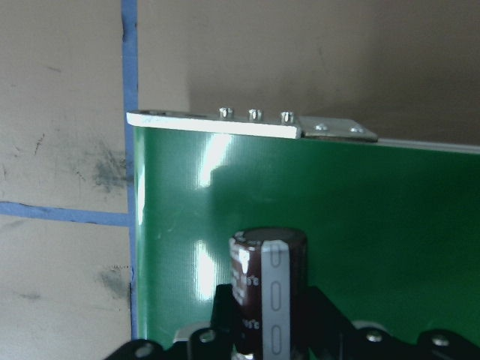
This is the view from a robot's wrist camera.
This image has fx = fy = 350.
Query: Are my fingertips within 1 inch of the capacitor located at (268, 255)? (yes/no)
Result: no
